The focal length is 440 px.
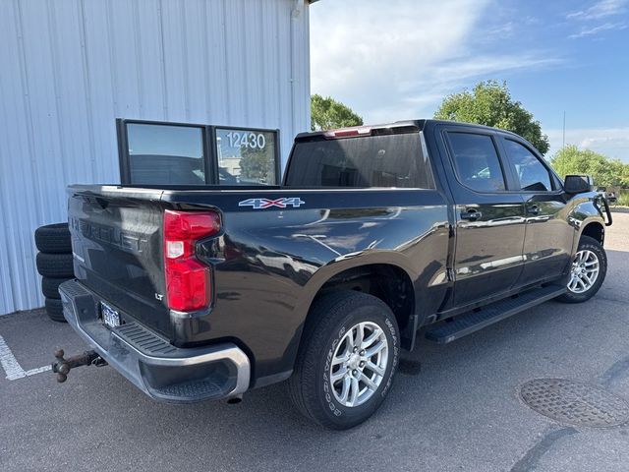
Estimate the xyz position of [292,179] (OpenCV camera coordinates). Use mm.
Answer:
(-227, -579, 4516)

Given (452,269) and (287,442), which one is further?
(452,269)

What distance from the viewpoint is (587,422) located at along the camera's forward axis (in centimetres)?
297

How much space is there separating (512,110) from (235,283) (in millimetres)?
24694

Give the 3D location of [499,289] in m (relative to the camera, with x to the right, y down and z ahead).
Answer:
(1.70, 0.49, 4.04)

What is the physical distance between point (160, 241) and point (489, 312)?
3.02 meters

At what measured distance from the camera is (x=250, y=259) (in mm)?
2246

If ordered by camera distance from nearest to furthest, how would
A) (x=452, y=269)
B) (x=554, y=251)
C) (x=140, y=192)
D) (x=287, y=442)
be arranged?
(x=140, y=192) < (x=287, y=442) < (x=452, y=269) < (x=554, y=251)

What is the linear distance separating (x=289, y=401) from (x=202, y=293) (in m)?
1.53

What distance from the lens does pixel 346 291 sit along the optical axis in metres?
2.95

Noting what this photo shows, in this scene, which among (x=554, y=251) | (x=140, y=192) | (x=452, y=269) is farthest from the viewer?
(x=554, y=251)

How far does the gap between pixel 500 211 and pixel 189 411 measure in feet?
9.75

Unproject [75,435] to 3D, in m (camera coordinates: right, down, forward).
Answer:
(-1.56, 1.30, 2.87)

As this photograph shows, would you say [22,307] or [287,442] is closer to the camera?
[287,442]

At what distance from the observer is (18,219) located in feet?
17.3

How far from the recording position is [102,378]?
3654 millimetres

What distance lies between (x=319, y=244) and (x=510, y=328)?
3.18 m

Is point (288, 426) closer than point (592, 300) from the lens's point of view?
Yes

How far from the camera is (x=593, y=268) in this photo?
5617 millimetres

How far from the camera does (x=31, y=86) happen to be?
5176 mm

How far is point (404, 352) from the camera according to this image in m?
4.15

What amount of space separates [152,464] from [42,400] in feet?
4.39

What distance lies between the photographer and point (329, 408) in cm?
274
